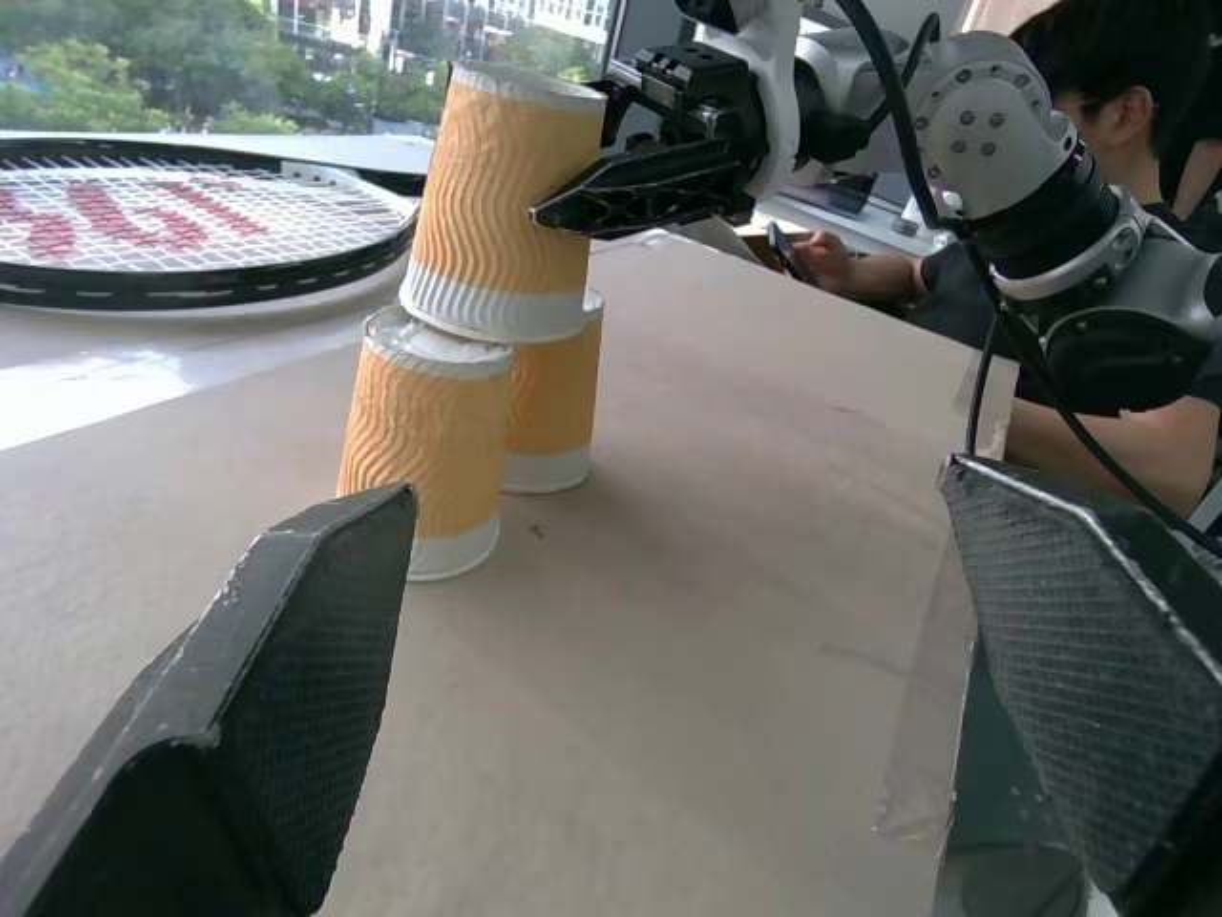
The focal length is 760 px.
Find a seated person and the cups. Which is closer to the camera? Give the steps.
Seated person: pixel (1129, 77), depth ≈ 84.6 cm
Cups: pixel (432, 440), depth ≈ 23.7 cm
Depths: 23.7 < 84.6
Closer to the camera: cups
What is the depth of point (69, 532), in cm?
22.3
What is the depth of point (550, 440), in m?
0.310
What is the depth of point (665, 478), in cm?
35.2
